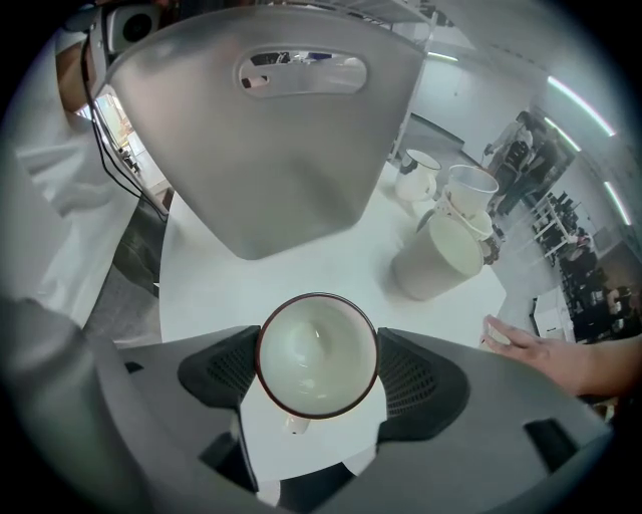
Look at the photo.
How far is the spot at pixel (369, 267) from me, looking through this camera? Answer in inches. About 9.0 inches from the camera.
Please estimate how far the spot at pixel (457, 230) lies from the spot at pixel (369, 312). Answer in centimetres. My estimate is 15.8 centimetres.
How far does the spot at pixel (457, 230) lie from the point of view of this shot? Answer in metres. Roughly 0.151 metres.
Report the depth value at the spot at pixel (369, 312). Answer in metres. It's 0.195 metres away.
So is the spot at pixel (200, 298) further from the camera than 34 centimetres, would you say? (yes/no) no
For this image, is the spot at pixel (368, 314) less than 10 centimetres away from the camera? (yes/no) no
